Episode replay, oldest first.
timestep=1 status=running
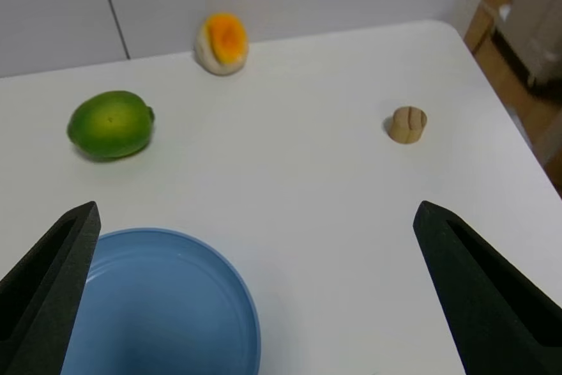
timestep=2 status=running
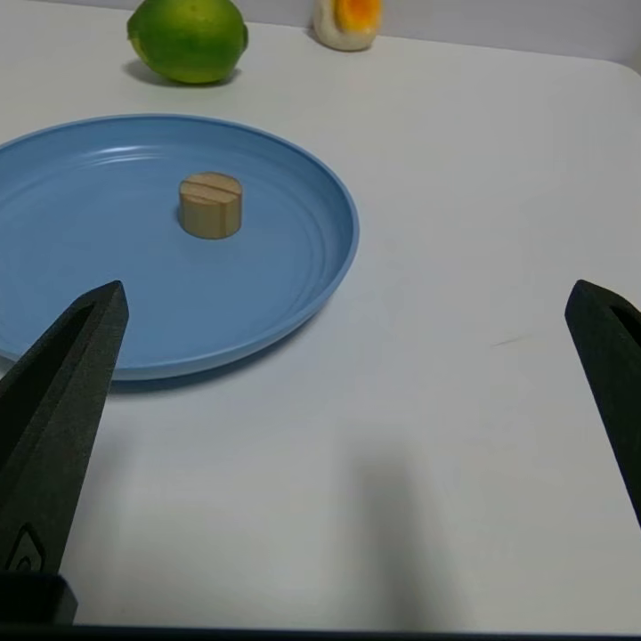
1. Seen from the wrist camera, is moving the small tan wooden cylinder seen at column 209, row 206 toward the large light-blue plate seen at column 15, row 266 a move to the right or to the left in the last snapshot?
left
